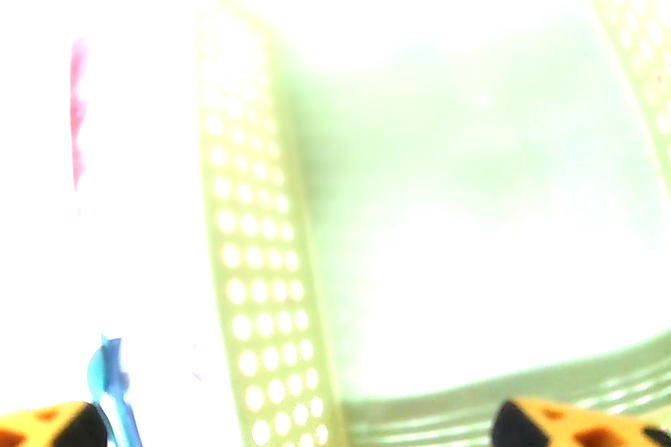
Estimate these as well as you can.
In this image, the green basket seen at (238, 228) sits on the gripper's left.
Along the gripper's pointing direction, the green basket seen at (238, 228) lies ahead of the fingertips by 112 millimetres.
